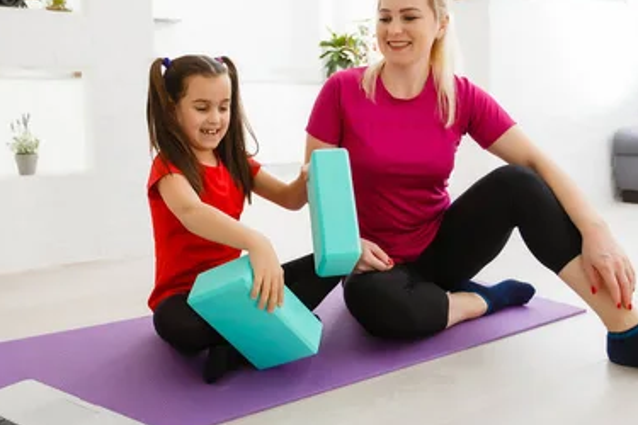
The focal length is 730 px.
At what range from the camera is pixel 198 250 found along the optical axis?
158 cm

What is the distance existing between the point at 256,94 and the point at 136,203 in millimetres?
3710

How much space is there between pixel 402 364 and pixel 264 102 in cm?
519

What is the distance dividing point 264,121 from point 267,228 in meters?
2.99

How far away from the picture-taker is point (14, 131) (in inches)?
117

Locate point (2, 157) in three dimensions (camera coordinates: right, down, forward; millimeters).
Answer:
(-1441, -253, 3194)

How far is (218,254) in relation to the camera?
1597mm

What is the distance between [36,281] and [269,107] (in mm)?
4304

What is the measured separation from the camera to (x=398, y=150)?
1.68 meters

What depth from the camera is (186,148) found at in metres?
1.50

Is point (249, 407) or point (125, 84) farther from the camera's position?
point (125, 84)

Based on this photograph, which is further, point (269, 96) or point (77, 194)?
point (269, 96)

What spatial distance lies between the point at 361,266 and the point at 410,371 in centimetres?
27

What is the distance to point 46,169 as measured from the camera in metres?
2.99

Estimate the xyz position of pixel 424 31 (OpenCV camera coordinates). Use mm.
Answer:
(230, -399, 1631)

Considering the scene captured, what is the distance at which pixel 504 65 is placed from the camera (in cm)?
363

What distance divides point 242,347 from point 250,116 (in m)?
5.15

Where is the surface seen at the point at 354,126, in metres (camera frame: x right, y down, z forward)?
(0.08, -0.20, 1.72)

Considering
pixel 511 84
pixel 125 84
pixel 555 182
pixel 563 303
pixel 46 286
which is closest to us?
pixel 555 182

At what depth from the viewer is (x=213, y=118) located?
4.88 feet

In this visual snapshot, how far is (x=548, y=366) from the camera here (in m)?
1.51

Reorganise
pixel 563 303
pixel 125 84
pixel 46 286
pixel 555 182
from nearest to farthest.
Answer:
pixel 555 182 < pixel 563 303 < pixel 46 286 < pixel 125 84

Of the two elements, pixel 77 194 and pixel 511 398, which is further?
pixel 77 194
